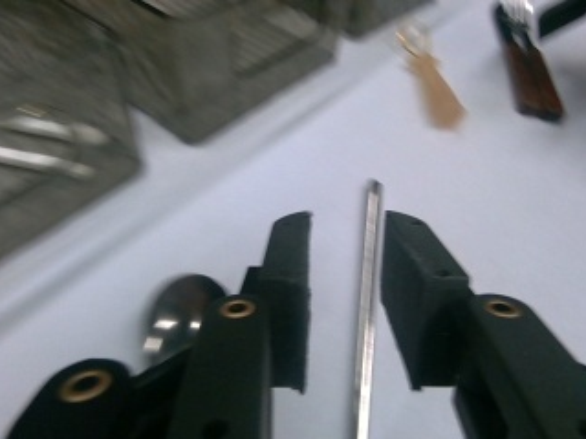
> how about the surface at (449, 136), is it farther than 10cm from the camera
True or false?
true
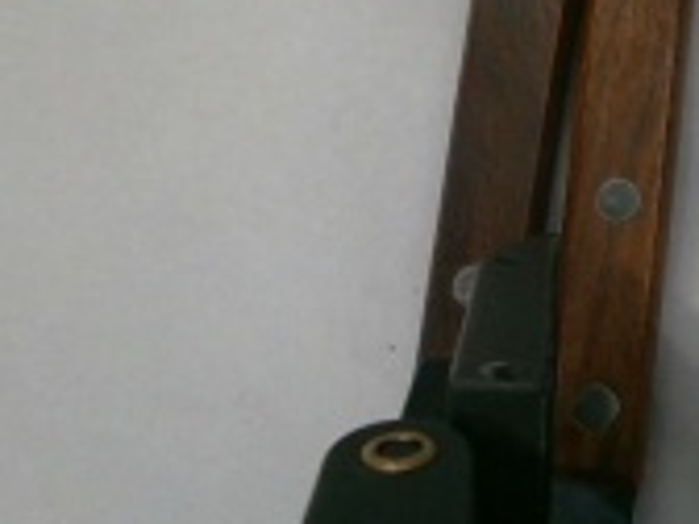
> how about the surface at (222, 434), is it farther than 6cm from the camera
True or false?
true
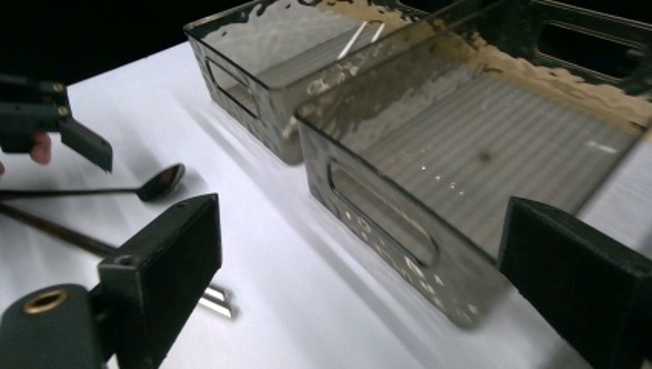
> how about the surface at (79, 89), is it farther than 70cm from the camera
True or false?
false
